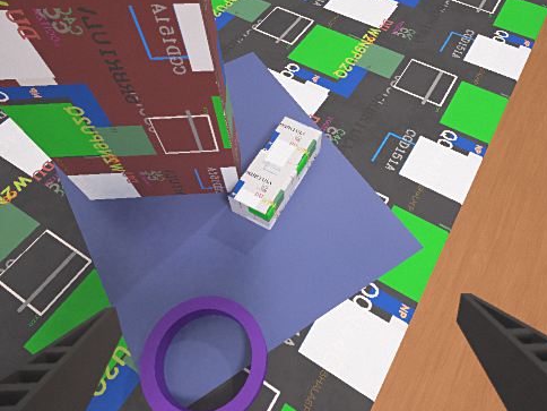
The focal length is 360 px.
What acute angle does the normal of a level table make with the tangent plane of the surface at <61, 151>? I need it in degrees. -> 0
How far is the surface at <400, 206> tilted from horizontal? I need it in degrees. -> 0
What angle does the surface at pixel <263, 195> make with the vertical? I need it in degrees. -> 90
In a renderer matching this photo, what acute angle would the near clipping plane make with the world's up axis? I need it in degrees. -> 61
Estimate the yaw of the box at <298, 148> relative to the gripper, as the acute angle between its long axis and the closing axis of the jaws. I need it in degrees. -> 59
